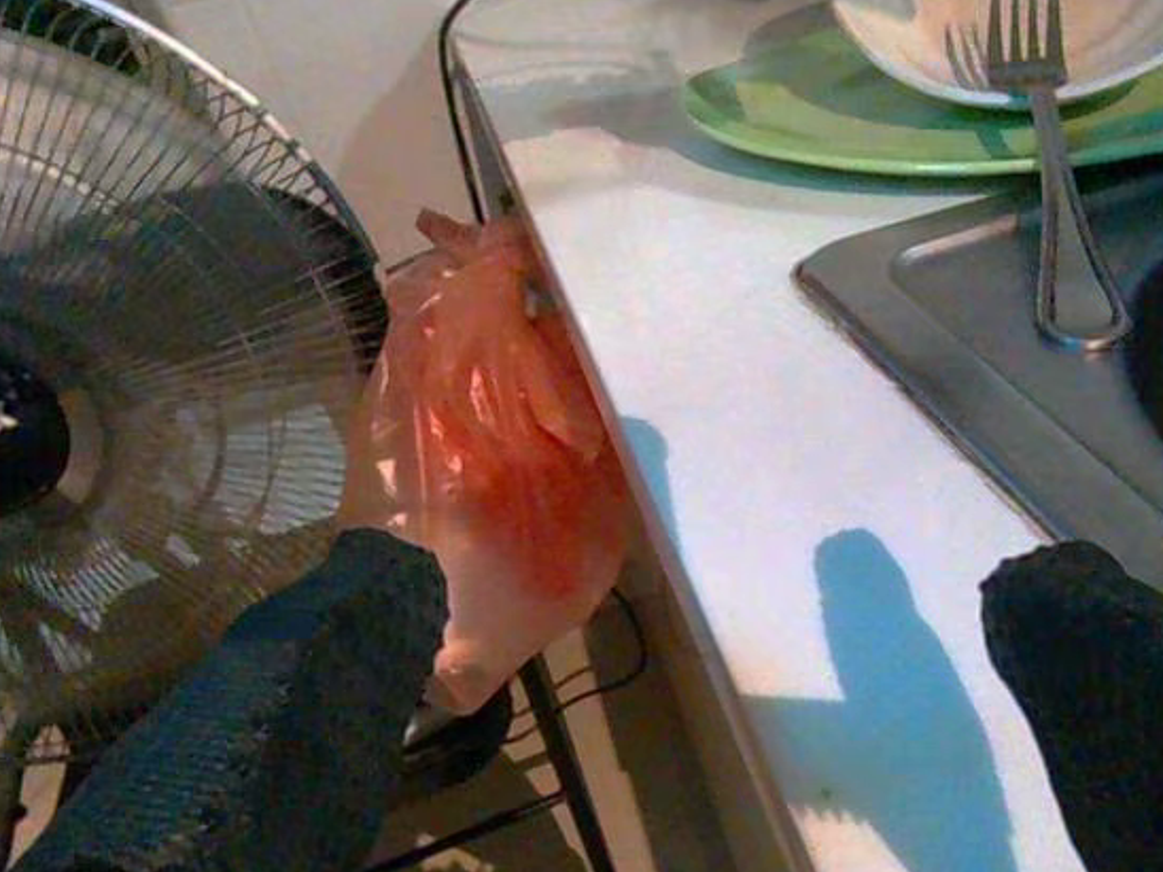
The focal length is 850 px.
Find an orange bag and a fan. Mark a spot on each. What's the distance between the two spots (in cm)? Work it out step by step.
Orange bag: pixel (499, 438), depth ≈ 48.7 cm
Fan: pixel (136, 399), depth ≈ 50.7 cm
Difference across the image ≈ 22.4 cm
Depth difference = 50.7 - 48.7 = 2.0 cm
Distance = sqrt(difference across the image^2 + depth difference^2) = sqrt(22.4^2 + 2.0^2) = 22.5 cm
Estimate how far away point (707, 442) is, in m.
0.210
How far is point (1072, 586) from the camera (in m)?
0.087
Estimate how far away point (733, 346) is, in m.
0.239
